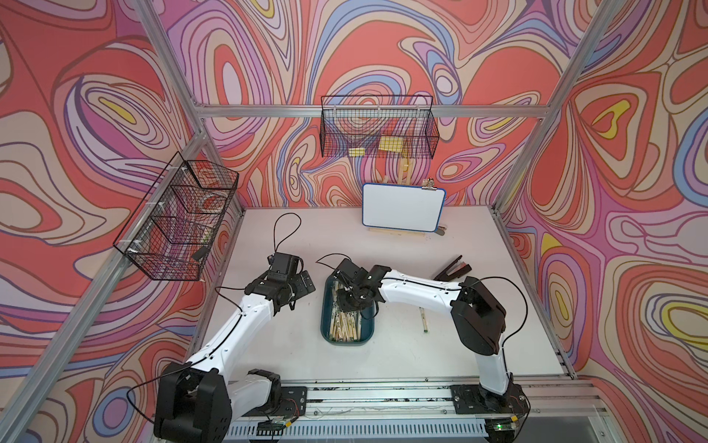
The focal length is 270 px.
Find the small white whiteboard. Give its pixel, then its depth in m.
(408, 207), 0.999 m
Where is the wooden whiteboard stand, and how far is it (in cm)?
(404, 172), 93.6 cm
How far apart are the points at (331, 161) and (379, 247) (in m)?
0.397
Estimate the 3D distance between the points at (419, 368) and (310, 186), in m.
0.811
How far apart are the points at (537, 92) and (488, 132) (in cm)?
17.9
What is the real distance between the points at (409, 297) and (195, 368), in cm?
40.2
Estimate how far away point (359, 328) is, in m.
0.874
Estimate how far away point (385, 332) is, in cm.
88.4
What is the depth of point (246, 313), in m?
0.523
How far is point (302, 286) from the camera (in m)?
0.771
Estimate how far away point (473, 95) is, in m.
0.898
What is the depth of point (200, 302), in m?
0.975
